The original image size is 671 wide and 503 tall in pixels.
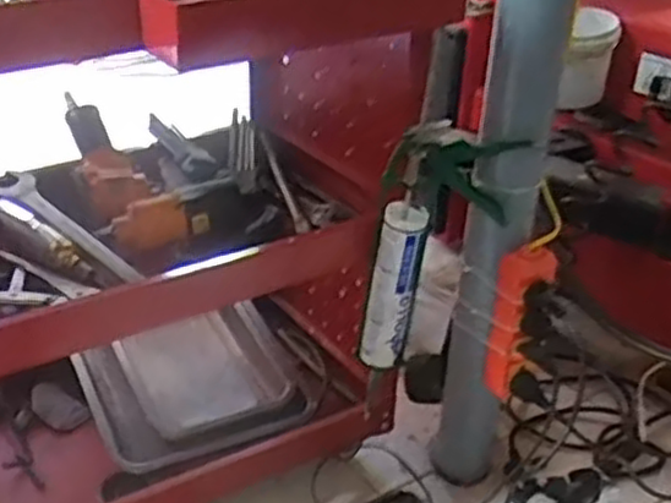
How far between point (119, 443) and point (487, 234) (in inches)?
21.12

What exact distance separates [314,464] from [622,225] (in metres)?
0.52

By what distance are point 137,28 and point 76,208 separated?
0.37m

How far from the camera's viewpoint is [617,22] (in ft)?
4.14

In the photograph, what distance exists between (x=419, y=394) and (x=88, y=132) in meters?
0.58

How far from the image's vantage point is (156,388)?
1160 mm

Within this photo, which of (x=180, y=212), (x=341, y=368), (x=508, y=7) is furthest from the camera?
(x=341, y=368)

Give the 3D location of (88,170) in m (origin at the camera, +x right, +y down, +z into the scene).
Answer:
(-0.311, -0.102, 1.039)

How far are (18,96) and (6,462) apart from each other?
2.219 feet

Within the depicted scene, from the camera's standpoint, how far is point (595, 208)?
1177 mm

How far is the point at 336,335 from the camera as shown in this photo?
122.0cm

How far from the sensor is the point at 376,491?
116.2 cm

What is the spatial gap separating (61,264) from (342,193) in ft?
1.24

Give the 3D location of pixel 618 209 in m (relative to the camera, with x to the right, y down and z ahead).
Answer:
(0.368, -0.053, 1.169)

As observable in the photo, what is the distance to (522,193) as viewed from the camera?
96.7 cm

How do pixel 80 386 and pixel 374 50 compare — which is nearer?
pixel 374 50

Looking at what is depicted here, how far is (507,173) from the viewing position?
3.144 ft

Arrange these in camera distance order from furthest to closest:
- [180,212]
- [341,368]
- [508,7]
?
[341,368] → [180,212] → [508,7]

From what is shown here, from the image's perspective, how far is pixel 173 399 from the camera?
1.16m

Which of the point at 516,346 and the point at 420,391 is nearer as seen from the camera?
the point at 516,346

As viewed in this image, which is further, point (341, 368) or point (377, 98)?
point (341, 368)

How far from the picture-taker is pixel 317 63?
1059mm

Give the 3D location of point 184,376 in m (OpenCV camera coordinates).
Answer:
(-0.218, 0.180, 1.189)
